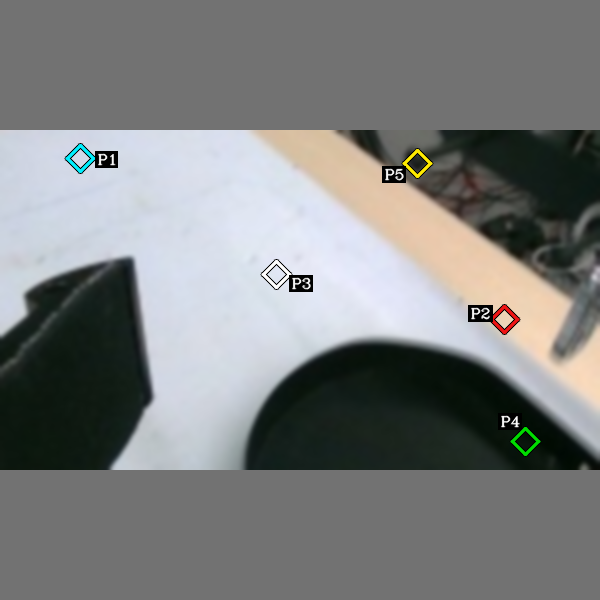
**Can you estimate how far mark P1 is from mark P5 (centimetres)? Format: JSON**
{"value_cm": 41.5}

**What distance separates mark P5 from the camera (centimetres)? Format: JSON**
{"value_cm": 21.5}

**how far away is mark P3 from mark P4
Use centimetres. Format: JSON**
{"value_cm": 20.1}

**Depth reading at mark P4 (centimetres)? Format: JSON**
{"value_cm": 33.8}

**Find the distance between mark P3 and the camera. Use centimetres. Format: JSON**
{"value_cm": 44.9}

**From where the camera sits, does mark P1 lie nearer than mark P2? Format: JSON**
{"value": false}

